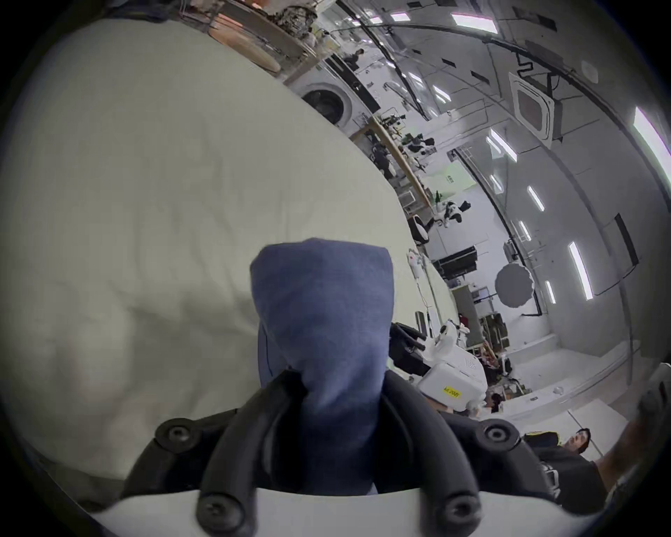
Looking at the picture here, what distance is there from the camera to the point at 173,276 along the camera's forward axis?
0.169 meters

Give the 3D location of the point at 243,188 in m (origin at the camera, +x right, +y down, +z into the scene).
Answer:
(-0.151, -0.132, 0.286)

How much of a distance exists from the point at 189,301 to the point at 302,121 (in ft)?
2.300

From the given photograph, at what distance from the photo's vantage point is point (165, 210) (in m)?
0.174

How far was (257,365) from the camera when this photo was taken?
21.5 centimetres

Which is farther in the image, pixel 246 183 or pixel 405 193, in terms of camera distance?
pixel 405 193

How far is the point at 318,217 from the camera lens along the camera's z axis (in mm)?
436

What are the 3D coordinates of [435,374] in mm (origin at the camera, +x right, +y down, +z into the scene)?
(143, 151, 237)

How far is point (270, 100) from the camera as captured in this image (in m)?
0.461

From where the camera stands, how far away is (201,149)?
0.230 meters

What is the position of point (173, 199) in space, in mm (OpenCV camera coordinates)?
(-202, -87, 185)

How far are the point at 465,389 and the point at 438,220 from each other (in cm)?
443.6

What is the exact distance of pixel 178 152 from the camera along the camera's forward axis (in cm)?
19.6

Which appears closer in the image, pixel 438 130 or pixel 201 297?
pixel 201 297

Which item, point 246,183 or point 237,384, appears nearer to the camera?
point 237,384

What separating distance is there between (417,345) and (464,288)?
3.876m

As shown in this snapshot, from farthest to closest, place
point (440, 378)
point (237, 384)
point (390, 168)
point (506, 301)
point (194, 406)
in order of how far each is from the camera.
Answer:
point (390, 168) → point (506, 301) → point (440, 378) → point (237, 384) → point (194, 406)

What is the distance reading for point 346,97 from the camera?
107.4 cm

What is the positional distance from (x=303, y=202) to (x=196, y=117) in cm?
28.6

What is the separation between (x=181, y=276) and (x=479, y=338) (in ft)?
12.924

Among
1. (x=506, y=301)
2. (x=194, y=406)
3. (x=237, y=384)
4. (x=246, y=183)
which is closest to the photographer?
(x=194, y=406)

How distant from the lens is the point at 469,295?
127.00 inches

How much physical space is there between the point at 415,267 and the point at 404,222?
0.449 metres
